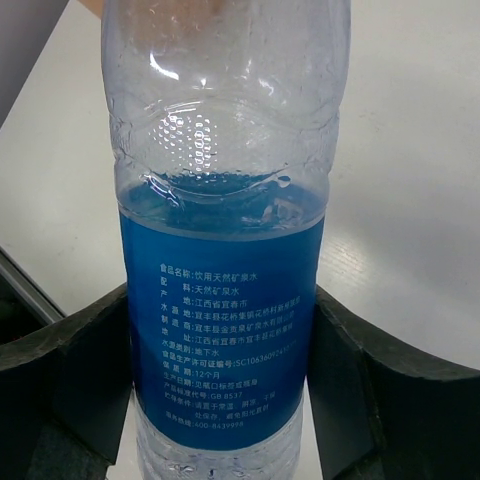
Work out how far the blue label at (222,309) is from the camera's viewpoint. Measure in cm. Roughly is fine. Close to 10 centimeters.
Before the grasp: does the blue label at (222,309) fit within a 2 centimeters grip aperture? No.
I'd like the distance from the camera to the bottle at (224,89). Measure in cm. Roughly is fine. The depth is 10 centimeters.
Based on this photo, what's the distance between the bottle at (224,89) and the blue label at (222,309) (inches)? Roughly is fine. It comes to 2 inches.
